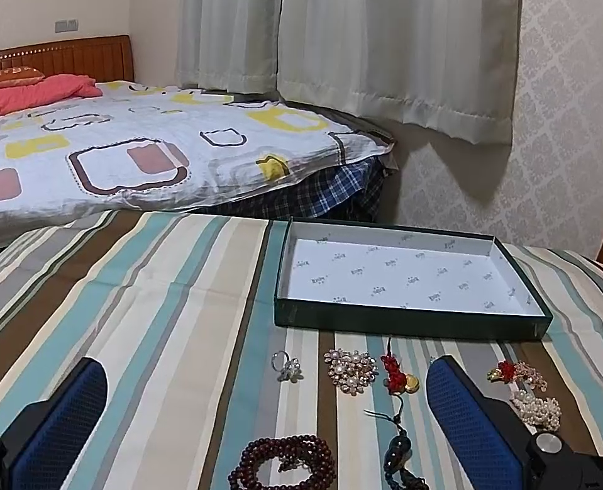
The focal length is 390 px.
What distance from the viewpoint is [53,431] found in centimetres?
6.9

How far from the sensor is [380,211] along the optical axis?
4.326ft

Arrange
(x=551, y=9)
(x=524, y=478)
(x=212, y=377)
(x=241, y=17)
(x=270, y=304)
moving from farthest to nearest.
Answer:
(x=241, y=17) → (x=551, y=9) → (x=270, y=304) → (x=212, y=377) → (x=524, y=478)

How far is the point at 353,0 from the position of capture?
0.968 m

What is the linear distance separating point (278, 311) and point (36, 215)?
1.556ft

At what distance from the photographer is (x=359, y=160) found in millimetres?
1092

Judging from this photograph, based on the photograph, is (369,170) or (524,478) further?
(369,170)

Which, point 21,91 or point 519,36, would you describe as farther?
point 21,91

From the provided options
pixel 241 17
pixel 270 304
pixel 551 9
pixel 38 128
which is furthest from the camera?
pixel 241 17

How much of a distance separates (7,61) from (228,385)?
262.4cm

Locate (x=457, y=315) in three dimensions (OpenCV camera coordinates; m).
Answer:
(0.165, 0.073, 0.380)

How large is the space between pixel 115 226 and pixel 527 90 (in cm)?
101.3

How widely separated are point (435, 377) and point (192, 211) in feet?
2.411

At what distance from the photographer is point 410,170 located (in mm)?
1183

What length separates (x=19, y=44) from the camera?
5.842 ft

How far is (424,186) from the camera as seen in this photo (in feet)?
3.810

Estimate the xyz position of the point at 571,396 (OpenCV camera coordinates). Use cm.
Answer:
(29.2, 15.6, 31.3)

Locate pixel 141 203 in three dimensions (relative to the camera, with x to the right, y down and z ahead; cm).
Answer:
(-30.7, -8.1, 69.6)

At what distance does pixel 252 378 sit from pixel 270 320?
0.087m

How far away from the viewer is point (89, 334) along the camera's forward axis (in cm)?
34.4

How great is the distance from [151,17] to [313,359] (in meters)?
2.586

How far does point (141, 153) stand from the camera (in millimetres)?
812
